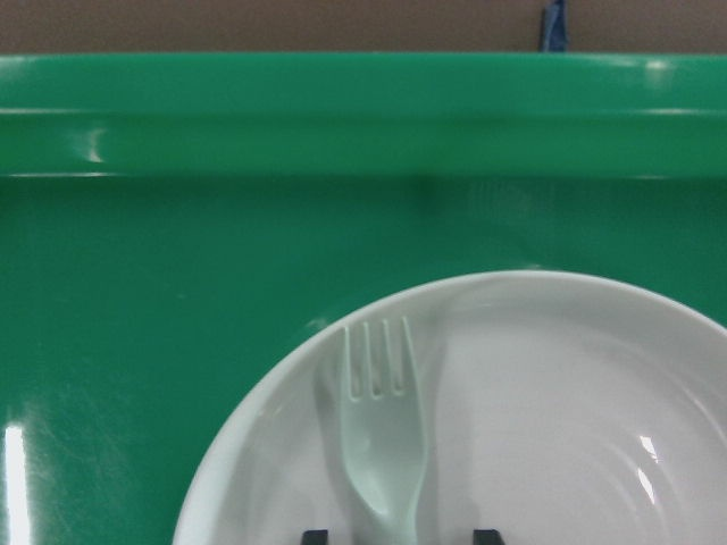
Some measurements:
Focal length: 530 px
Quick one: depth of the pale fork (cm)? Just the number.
14.8

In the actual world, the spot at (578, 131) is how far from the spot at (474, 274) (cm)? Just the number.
4.7

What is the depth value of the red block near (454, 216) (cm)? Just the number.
no red block in view

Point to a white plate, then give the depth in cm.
(567, 397), 15.1 centimetres

